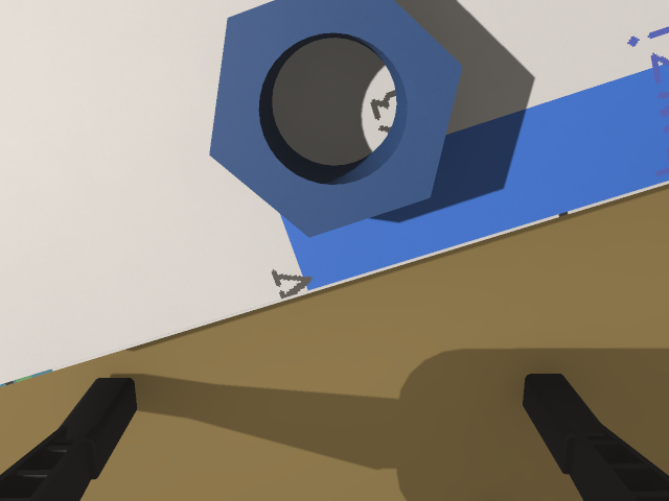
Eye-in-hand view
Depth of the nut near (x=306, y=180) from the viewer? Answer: Roughly 4.1 in
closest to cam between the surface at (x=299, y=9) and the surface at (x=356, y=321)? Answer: The surface at (x=299, y=9)
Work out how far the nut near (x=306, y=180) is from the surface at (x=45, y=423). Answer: Roughly 4.9 in
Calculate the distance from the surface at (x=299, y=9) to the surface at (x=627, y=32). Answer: Roughly 2.5 in
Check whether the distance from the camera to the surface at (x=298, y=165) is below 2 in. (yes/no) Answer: No
